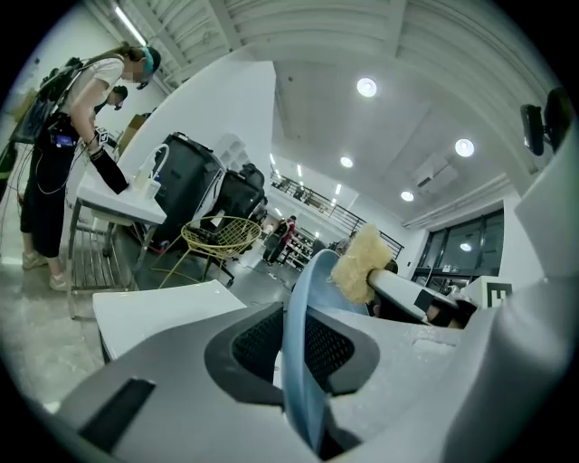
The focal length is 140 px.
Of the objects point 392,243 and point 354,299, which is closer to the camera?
point 354,299

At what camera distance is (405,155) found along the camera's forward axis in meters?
3.32

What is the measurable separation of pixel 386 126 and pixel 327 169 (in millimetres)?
3322

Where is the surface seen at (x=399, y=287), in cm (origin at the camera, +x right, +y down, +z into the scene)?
(11.4, 5.6, 11.1)

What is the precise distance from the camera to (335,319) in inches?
2.80

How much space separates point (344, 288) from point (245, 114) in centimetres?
298.1

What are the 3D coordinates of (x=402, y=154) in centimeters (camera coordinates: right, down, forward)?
(381.5, -263.8, 338.4)

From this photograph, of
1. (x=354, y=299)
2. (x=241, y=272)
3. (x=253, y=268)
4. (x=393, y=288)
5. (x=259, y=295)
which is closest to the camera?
(x=393, y=288)

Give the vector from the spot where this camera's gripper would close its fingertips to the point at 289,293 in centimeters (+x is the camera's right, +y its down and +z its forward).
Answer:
(1.0, 99.0, 211.5)

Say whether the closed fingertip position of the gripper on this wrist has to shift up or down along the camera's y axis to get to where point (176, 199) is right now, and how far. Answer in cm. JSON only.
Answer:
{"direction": "up", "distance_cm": 33.8}

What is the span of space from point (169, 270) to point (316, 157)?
6714 millimetres

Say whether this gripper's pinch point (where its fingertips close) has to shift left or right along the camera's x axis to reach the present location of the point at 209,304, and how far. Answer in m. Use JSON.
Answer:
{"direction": "left", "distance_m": 0.239}

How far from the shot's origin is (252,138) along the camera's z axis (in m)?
2.55

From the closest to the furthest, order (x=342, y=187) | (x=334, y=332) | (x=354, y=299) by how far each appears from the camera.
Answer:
(x=334, y=332), (x=354, y=299), (x=342, y=187)

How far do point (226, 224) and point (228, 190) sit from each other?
0.34 metres

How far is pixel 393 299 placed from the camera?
0.364 ft

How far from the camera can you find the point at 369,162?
4519mm

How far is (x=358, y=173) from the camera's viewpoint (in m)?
5.22

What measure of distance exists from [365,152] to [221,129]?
4917 mm

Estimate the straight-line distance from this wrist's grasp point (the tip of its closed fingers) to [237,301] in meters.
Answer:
0.42

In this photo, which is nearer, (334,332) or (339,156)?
(334,332)

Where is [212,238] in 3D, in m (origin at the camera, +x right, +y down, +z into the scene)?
(-0.526, 0.038, 0.876)

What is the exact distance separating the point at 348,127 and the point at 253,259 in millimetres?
5223

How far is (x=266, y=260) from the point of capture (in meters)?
3.50

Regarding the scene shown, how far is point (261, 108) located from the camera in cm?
220.0

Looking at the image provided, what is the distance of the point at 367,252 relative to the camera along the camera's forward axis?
152 mm
